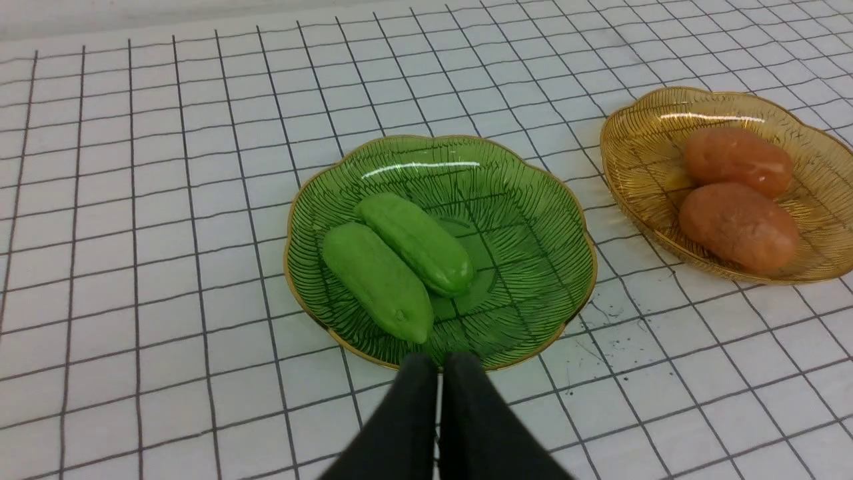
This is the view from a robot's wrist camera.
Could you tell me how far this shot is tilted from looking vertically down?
40 degrees.
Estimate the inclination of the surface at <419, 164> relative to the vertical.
42 degrees.
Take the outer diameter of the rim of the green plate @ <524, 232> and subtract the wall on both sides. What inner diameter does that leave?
0.230 metres.
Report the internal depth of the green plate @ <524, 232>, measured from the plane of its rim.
0.038 metres.
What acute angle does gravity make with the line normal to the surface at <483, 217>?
4 degrees.
